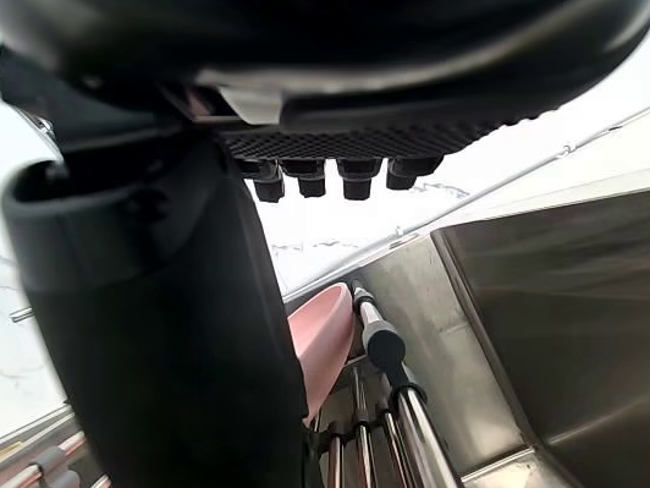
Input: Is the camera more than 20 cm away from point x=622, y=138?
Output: yes
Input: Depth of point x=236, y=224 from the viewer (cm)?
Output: The camera's distance to point x=236, y=224 comes out to 6.1 cm.
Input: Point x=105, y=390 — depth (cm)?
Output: The camera depth at point x=105, y=390 is 4.9 cm.
